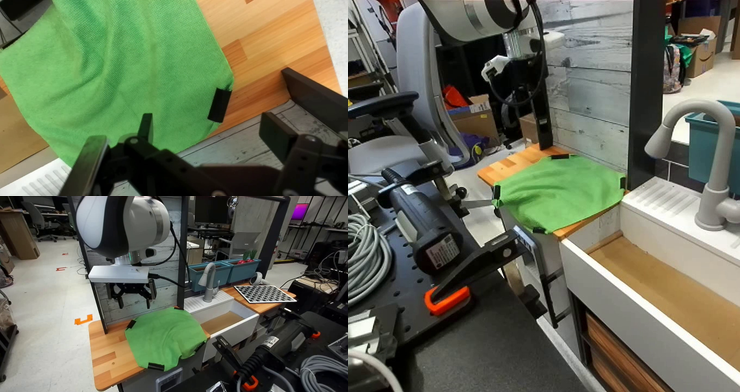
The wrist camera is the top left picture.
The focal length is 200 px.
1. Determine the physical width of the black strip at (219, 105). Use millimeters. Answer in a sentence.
It measures about 21 mm.
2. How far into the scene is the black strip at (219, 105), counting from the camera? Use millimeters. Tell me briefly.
Estimated at 276 mm.
